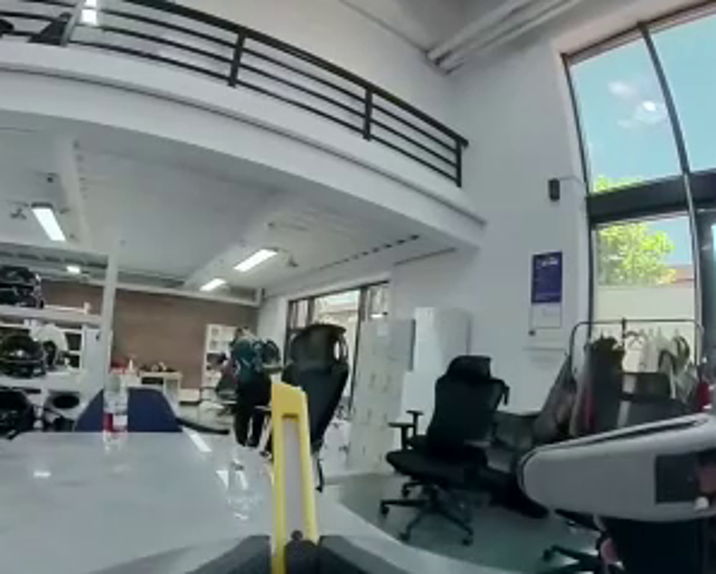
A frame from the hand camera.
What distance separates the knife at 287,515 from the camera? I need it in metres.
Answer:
About 0.10 m.
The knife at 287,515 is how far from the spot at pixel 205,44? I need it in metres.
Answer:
About 3.47 m.
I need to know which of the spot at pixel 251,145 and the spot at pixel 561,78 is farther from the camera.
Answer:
The spot at pixel 561,78.
